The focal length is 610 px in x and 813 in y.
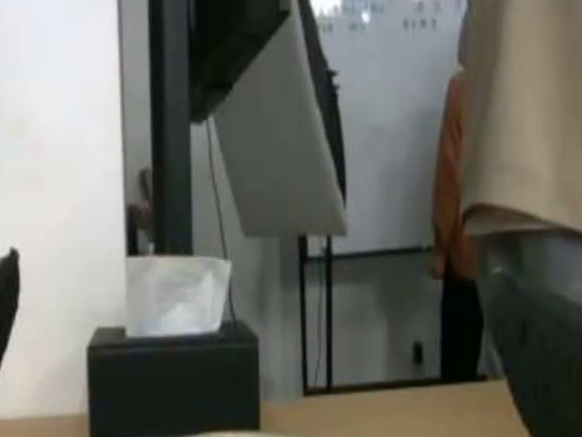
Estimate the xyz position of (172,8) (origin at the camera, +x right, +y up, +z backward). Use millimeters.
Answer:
(-194, 256, -996)

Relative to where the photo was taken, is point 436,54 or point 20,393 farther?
point 436,54

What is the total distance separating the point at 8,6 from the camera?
794mm

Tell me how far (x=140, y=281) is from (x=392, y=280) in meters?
2.703

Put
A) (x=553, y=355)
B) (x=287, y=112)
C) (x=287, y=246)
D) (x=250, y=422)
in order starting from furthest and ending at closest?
(x=287, y=246), (x=287, y=112), (x=250, y=422), (x=553, y=355)

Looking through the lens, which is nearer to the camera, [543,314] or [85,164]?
[543,314]

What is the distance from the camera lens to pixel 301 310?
2.996 m

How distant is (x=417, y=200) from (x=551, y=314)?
10.629 feet

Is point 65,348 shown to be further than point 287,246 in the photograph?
No

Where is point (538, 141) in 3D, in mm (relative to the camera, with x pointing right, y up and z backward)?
(464, 106, -1248)

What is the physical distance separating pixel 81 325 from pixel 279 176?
128.2 centimetres

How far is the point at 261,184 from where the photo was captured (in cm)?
213.4

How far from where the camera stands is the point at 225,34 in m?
0.942

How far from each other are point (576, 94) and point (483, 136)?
0.177m

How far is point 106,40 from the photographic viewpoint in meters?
0.829

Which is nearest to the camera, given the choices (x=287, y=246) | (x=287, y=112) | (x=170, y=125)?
(x=170, y=125)

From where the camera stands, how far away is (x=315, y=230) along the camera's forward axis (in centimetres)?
207.1

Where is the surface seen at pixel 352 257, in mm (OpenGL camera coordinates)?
(309, -158, -3254)

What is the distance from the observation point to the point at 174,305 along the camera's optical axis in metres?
0.738

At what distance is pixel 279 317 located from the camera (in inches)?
121.66

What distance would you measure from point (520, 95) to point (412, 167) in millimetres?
2039

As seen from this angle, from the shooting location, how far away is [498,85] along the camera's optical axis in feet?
4.274

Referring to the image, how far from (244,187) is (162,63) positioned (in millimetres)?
1182
